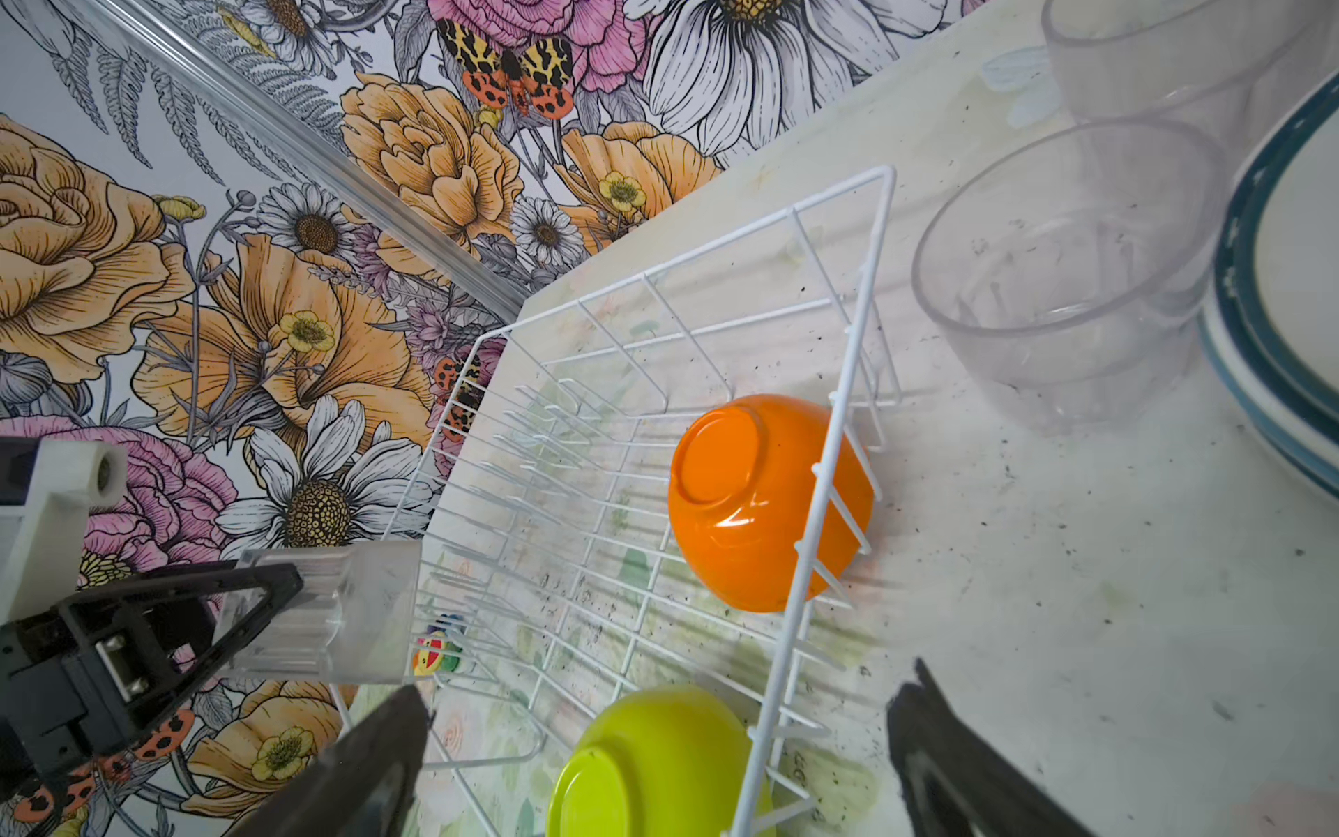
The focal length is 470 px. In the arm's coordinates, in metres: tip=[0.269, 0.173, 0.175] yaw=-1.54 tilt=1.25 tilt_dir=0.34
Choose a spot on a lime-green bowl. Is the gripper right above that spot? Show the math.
Lime-green bowl: at (653, 774)
Spot straight below the gripper: (926, 767)
Offset right in the image ~ -0.084 m
Offset up in the image ~ 0.000 m
Image right, in the arm's axes = (cos(yaw), sin(yaw)) = (cos(-1.54), sin(-1.54)) = (0.031, -1.000)
Image up, in the arm's axes = (-sin(yaw), cos(yaw)) = (1.000, 0.031)
Move = offset right * image right + offset up * image up = -0.084 * (0.031, -1.000) + 0.000 * (1.000, 0.031) = (-0.003, 0.084) m
New position = tip + move = (0.269, 0.173) + (-0.003, 0.084) = (0.266, 0.257) m
Length of the move = sqrt((-0.003)**2 + 0.084**2) = 0.084 m
Lined up (within 0.02 m)? 0.084 >= 0.02, so no
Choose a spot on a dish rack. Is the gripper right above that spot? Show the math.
Dish rack: at (555, 570)
Spot straight below the gripper: (926, 767)
Offset right in the image ~ -0.275 m
Offset up in the image ~ 0.163 m
Image right, in the arm's axes = (cos(yaw), sin(yaw)) = (cos(-1.54), sin(-1.54)) = (0.031, -1.000)
Image up, in the arm's axes = (-sin(yaw), cos(yaw)) = (1.000, 0.031)
Move = offset right * image right + offset up * image up = -0.275 * (0.031, -1.000) + 0.163 * (1.000, 0.031) = (0.154, 0.280) m
New position = tip + move = (0.269, 0.173) + (0.154, 0.280) = (0.423, 0.453) m
Length of the move = sqrt(0.154**2 + 0.280**2) = 0.320 m
Lined up (within 0.02 m)? 0.320 >= 0.02, so no
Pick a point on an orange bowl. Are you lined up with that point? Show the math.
Orange bowl: at (741, 478)
Spot straight below the gripper: (926, 767)
Offset right in the image ~ -0.022 m
Offset up in the image ~ 0.105 m
Image right, in the arm's axes = (cos(yaw), sin(yaw)) = (cos(-1.54), sin(-1.54)) = (0.031, -1.000)
Image up, in the arm's axes = (-sin(yaw), cos(yaw)) = (1.000, 0.031)
Move = offset right * image right + offset up * image up = -0.022 * (0.031, -1.000) + 0.105 * (1.000, 0.031) = (0.104, 0.025) m
New position = tip + move = (0.269, 0.173) + (0.104, 0.025) = (0.373, 0.198) m
Length of the move = sqrt(0.104**2 + 0.025**2) = 0.107 m
Lined up (within 0.02 m)? 0.107 >= 0.02, so no
